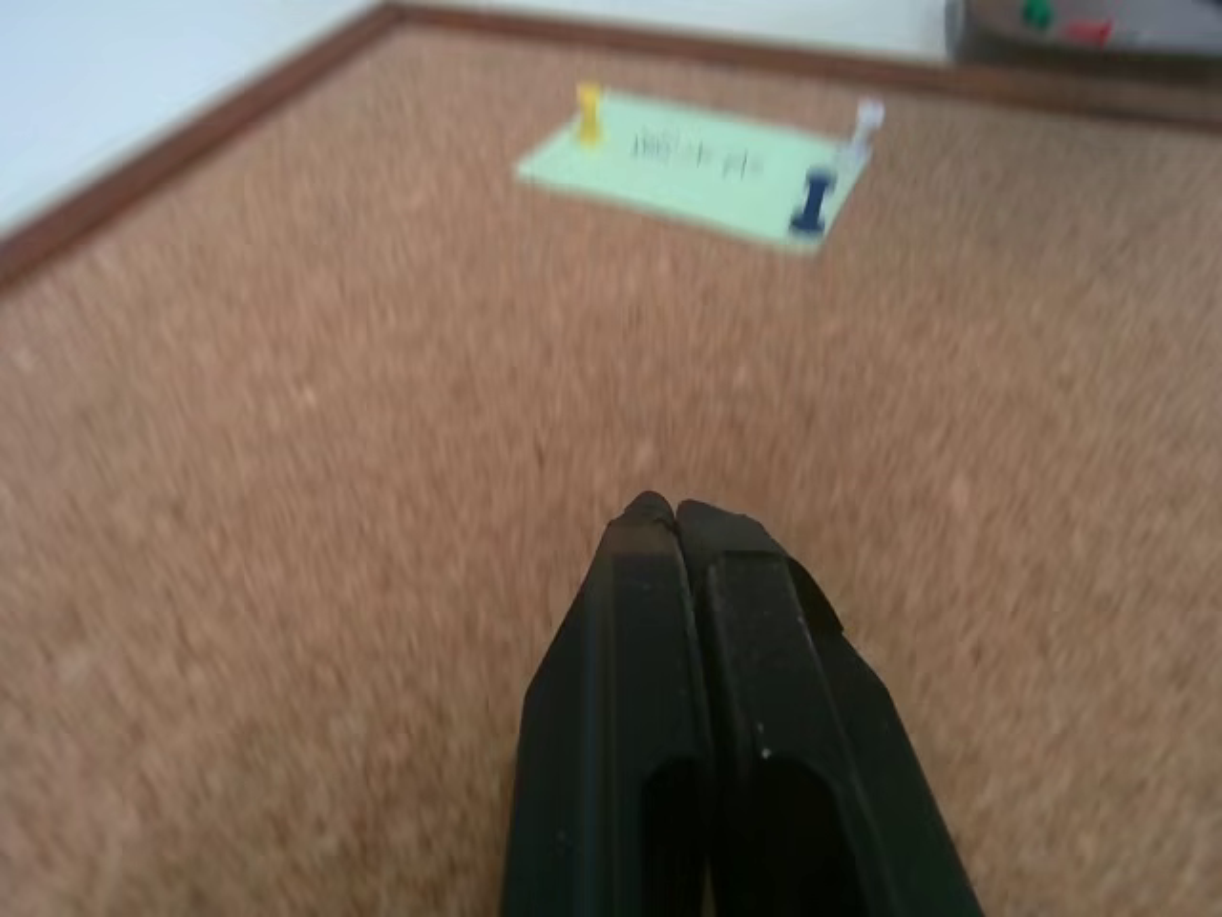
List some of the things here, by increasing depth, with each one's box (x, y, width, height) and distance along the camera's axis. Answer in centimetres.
- dark blue push pin: [790, 170, 44, 67]; 16.5 cm
- green paper note: [517, 92, 350, 160]; 18.0 cm
- white push pin: [848, 97, 38, 63]; 18.6 cm
- yellow push pin: [577, 82, 24, 63]; 20.4 cm

